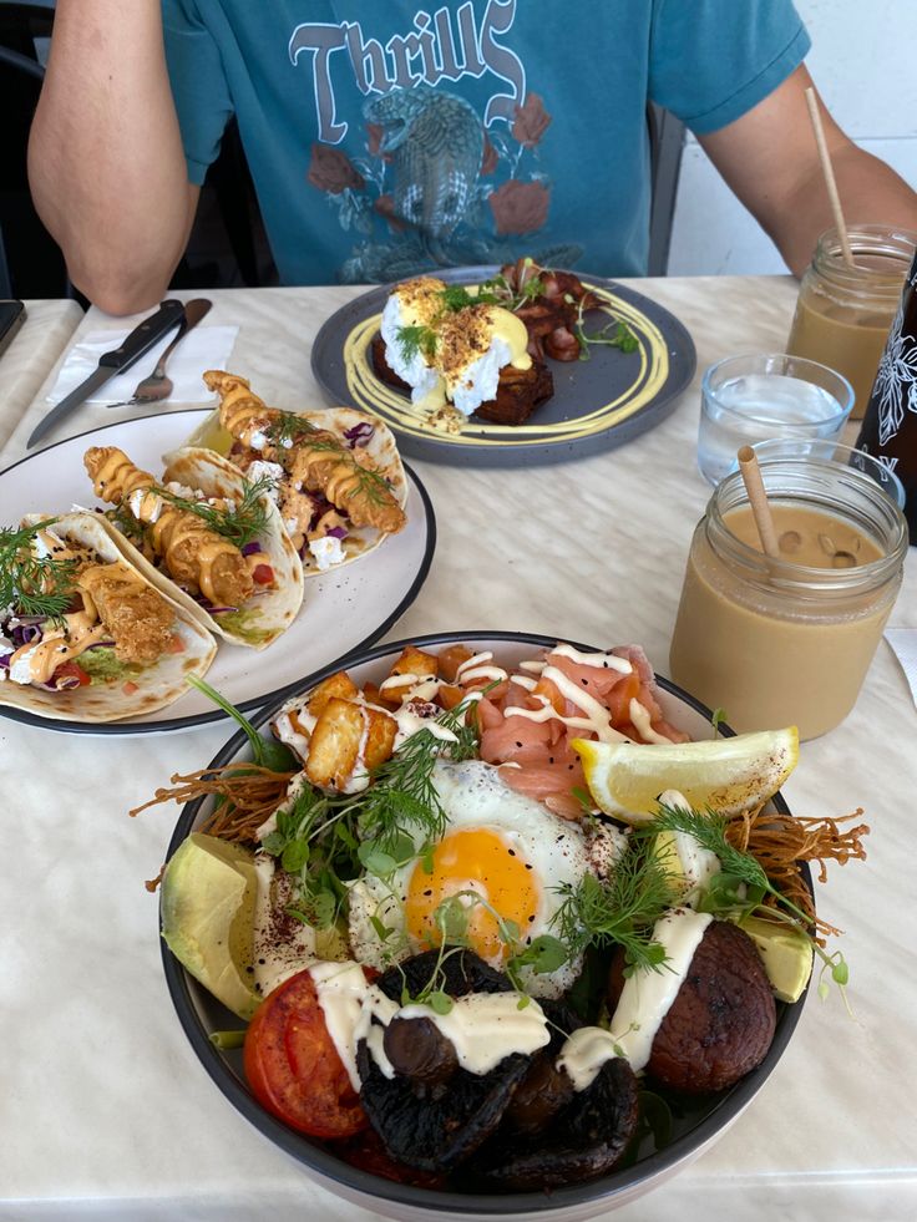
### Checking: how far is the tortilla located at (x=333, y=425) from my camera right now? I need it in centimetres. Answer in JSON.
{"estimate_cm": 72}

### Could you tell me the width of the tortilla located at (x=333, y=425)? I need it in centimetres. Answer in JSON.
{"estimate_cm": 13}

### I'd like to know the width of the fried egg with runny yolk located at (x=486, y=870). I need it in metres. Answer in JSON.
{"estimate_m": 0.09}

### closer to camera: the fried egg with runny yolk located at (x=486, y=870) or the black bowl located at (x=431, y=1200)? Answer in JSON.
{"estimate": "black bowl"}

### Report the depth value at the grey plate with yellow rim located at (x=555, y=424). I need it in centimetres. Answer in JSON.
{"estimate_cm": 74}

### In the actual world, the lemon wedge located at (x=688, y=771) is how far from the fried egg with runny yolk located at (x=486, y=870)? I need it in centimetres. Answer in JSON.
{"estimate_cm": 8}

